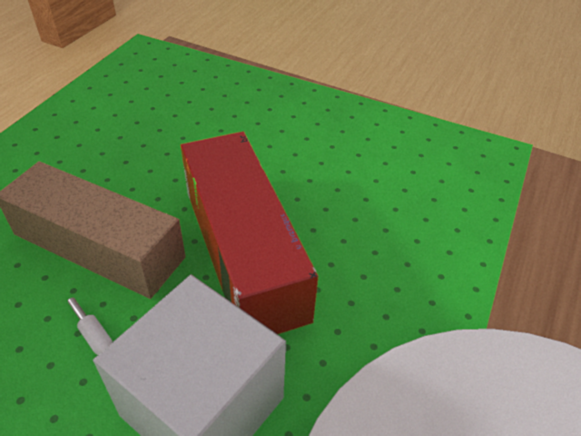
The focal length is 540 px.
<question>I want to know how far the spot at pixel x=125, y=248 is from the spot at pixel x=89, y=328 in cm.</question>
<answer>4.3</answer>
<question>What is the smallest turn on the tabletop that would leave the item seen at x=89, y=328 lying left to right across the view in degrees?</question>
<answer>49</answer>
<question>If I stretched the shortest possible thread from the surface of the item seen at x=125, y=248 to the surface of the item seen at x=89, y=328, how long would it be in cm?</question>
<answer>2.0</answer>
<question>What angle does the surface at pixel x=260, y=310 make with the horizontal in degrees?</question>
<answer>90</answer>
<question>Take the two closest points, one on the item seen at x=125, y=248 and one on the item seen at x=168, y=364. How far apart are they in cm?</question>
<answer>3.7</answer>
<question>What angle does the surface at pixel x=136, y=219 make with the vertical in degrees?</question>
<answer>90</answer>
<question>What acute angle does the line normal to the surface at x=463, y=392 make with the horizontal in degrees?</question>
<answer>65</answer>
